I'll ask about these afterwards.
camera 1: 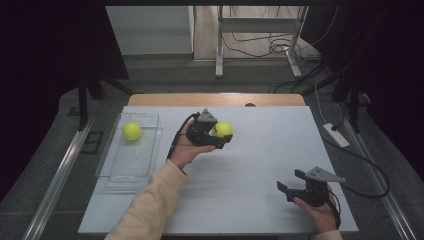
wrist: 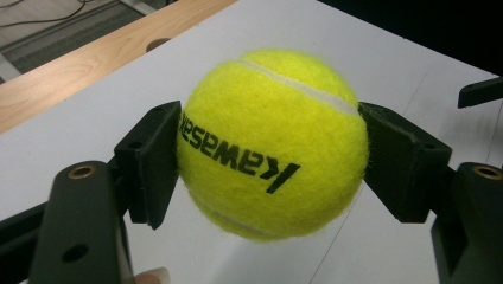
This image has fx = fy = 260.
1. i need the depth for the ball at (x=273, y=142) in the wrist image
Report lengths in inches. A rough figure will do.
3
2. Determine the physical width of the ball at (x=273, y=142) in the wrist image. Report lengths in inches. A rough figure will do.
3
